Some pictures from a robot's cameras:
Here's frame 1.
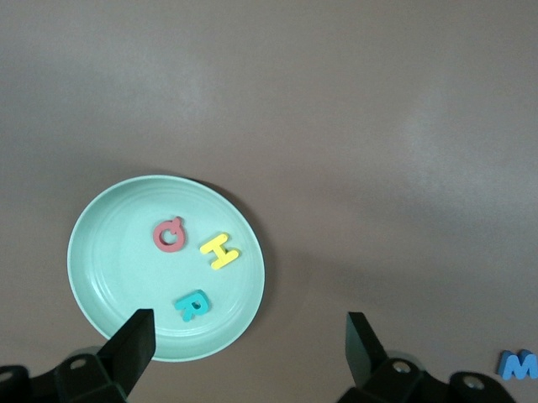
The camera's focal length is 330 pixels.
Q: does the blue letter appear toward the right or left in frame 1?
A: Right.
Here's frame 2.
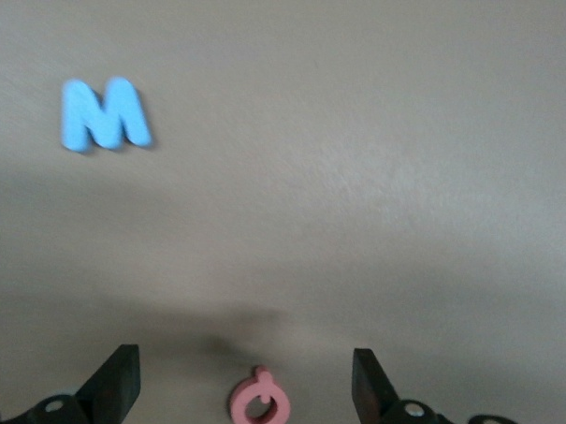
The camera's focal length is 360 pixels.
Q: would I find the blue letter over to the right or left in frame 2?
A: Left.
